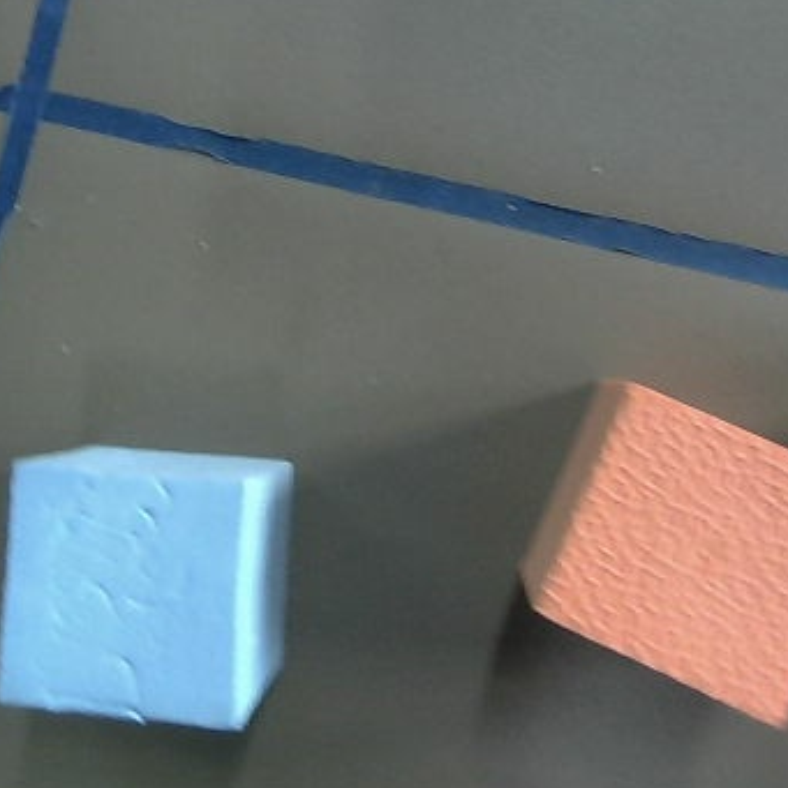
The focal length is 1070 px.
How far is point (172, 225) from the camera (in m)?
0.328
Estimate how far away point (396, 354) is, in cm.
31.7
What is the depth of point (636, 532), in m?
0.248
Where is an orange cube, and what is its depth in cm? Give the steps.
Position in the image: (694, 544)
Edges: (645, 664), (747, 433)
Span in pixels = √((747 − 645)² + (664 − 433)²) = 253 px
Actual span ≈ 5.8 cm
Distance from the camera = focal length × actual span / span in pixels = 1070 × 5.8 / 253 = 24.5 cm
